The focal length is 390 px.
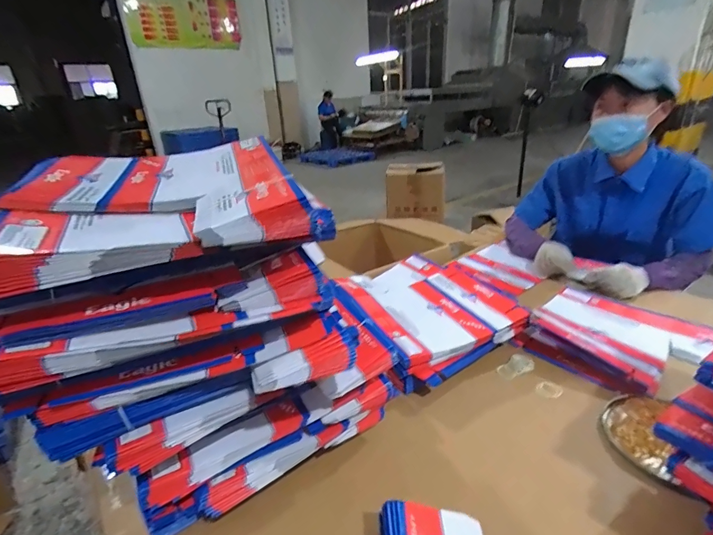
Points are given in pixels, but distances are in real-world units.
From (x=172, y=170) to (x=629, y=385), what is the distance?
2.640ft

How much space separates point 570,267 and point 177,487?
3.242 ft

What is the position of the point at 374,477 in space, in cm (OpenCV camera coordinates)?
(2.6, 29.5, 54.7)

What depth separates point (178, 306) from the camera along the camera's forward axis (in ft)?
1.22

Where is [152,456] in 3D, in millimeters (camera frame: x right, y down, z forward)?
(-213, 198, 405)

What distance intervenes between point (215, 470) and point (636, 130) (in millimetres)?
1131

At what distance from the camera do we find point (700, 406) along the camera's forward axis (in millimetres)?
498

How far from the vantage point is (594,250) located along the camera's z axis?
1.16 m

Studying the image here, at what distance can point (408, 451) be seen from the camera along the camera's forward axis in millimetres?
575

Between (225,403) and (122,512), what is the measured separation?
23.6cm

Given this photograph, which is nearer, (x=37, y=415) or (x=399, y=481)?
(x=37, y=415)

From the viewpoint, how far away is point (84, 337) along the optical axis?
0.34 meters

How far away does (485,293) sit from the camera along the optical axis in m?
0.83

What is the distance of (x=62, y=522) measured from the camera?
1.17 meters

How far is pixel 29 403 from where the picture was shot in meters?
0.35

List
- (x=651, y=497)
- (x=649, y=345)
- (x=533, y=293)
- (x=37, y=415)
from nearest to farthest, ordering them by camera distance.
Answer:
(x=37, y=415), (x=651, y=497), (x=649, y=345), (x=533, y=293)

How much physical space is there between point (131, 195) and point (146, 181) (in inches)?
3.30

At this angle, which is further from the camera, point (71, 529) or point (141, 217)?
point (71, 529)

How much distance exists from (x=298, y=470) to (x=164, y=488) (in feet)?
0.64

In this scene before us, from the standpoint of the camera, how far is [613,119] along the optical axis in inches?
37.63

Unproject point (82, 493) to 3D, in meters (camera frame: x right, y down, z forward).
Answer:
(-0.894, 0.737, 1.264)

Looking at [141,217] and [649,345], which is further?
[649,345]

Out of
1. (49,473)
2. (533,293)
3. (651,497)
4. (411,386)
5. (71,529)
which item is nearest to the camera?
(651,497)
